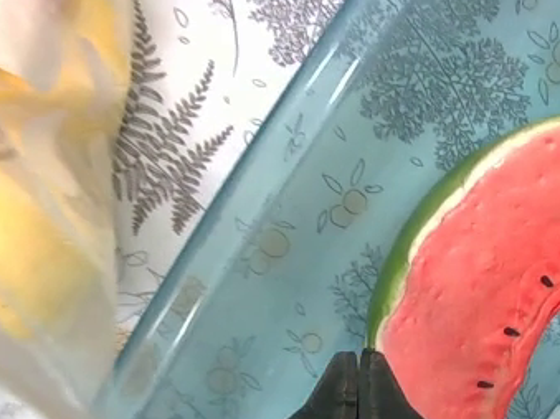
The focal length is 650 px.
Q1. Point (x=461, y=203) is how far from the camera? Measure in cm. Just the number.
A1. 19.5

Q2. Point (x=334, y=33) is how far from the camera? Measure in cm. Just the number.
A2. 26.2

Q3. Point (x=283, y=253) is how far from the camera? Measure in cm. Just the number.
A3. 26.2

